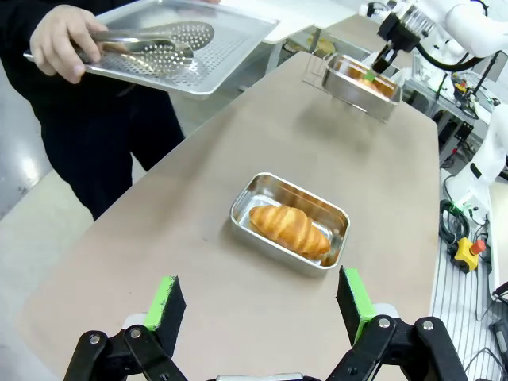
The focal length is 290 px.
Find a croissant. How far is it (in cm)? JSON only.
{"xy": [286, 225], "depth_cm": 45.6}
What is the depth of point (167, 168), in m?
0.53
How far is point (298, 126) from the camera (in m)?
0.69
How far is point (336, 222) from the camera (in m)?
0.48
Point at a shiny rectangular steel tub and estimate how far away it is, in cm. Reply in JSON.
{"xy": [267, 190], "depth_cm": 50.6}
